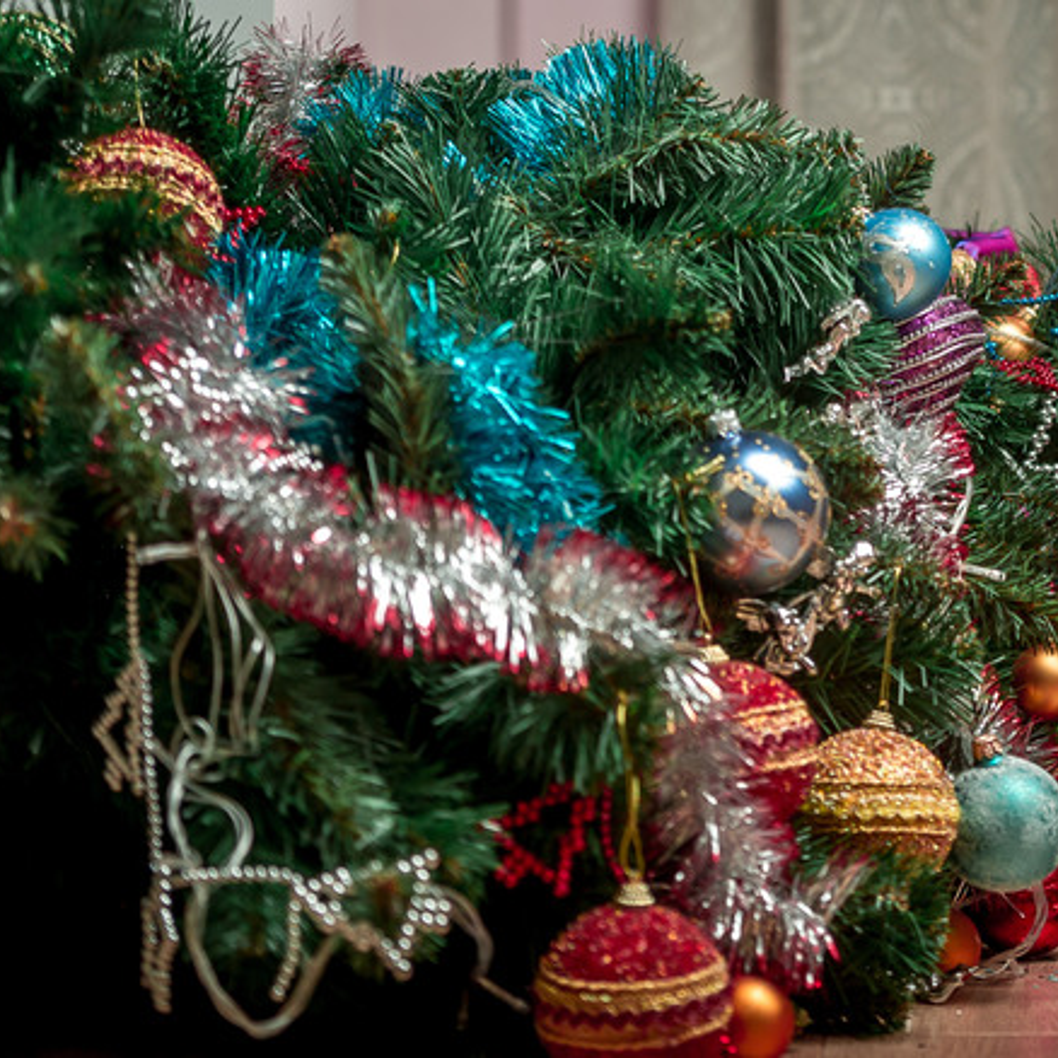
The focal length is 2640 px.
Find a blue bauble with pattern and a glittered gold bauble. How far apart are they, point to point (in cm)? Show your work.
Blue bauble with pattern: at (764, 510), depth ≈ 135.3 cm
Glittered gold bauble: at (882, 795), depth ≈ 139.4 cm
Gap in the image plane ≈ 16.2 cm
Depth gap = 139.4 − 135.3 = 4.1 cm
Total distance = √(gap in the image plane² + depth gap²) = √(16.2² + 4.1²) = 16.7 cm
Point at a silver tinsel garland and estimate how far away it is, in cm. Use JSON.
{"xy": [407, 609], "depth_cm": 121.0}
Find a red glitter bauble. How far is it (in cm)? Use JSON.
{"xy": [153, 177], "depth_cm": 131.1}
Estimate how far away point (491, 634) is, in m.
1.220
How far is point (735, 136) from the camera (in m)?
1.489
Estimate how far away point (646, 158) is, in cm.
146.6
